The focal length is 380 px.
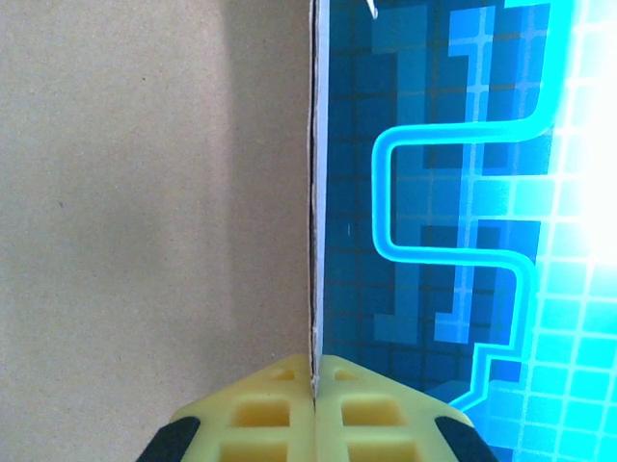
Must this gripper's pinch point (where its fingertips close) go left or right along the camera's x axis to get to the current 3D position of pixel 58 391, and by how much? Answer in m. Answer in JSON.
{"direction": "left", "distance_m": 0.141}

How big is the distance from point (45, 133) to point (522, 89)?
33.7cm

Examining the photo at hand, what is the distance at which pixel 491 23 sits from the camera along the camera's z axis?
0.974 feet

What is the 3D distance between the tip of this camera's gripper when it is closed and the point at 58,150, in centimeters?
19.2

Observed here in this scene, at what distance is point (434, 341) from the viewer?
1.305ft

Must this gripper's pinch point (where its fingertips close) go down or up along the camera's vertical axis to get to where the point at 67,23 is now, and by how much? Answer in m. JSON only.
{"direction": "up", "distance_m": 0.149}

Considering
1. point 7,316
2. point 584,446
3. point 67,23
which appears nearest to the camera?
point 7,316

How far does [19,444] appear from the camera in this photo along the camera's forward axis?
7.42 inches

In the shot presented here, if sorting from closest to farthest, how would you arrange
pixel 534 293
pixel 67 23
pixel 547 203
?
1. pixel 67 23
2. pixel 547 203
3. pixel 534 293

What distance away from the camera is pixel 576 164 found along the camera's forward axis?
312 mm

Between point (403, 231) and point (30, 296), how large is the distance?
29.7 cm

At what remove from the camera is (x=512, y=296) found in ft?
1.185

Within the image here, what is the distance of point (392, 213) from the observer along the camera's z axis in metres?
0.366

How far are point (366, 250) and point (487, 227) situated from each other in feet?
0.377

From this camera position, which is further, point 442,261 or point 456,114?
point 442,261

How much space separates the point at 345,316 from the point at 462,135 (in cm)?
21.9

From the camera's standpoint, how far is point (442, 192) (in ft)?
1.143

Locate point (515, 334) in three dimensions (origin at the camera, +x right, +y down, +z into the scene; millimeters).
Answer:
(204, 99, 372)

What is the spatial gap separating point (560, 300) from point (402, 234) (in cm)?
15.8

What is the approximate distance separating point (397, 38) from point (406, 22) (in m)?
0.013

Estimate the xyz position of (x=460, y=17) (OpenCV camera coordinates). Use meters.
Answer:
(0.121, -0.175, 0.301)

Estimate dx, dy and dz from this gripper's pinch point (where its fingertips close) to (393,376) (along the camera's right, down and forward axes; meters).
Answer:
(0.093, 0.126, 0.332)

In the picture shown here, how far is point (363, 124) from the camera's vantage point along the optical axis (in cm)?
34.7

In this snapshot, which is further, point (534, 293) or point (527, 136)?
point (534, 293)

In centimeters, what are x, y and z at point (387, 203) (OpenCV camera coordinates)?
(7.4, -3.0, 36.5)

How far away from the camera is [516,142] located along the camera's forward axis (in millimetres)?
319

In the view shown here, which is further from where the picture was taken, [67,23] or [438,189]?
[438,189]
